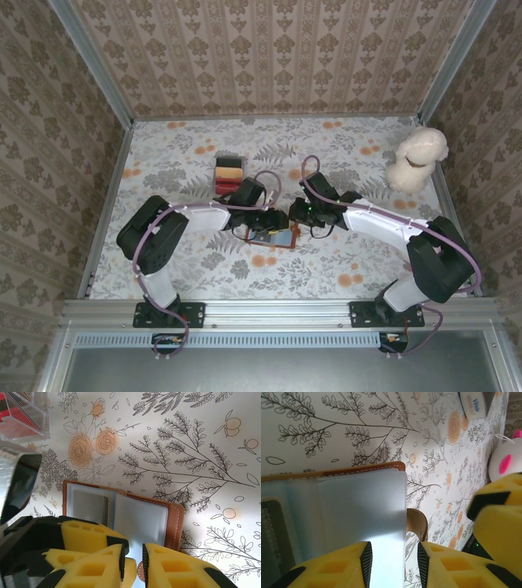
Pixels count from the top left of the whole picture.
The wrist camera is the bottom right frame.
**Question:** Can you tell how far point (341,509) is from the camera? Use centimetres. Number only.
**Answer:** 8.4

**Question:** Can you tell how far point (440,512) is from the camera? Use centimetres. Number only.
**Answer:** 22.0

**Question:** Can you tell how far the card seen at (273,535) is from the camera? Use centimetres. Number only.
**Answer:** 6.9

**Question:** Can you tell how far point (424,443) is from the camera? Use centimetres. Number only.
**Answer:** 16.1

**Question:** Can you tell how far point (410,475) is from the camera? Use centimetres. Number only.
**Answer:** 15.2

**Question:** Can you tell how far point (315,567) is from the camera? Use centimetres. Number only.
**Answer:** 6.3

